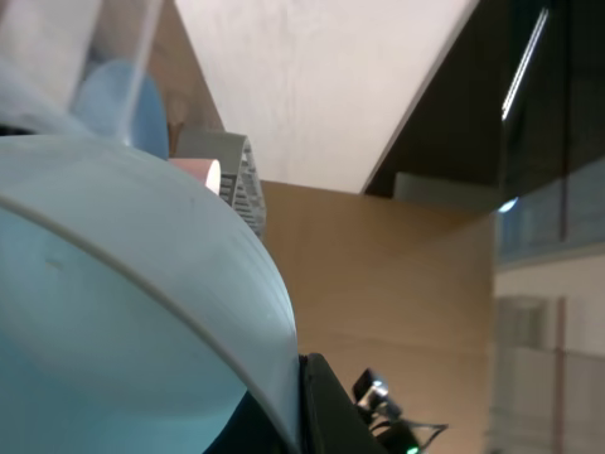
Q: Find the distance between point [397, 189] and the camera.
A: About 1.24 metres
Q: Which one is deeper in the image, point [543, 167] or point [201, 138]?
A: Point [543, 167]
Q: Which of the two, point [581, 44] or point [195, 402], is further from the camera?
A: Point [581, 44]
Q: I'm checking: point [565, 169] further than 0.88 metres from the camera? Return a boolean.
A: True
Q: From the camera, how far is point [591, 186]?
A: About 2.04 metres
Q: Distance from point [543, 167] to point [591, 186]?
A: About 0.32 metres
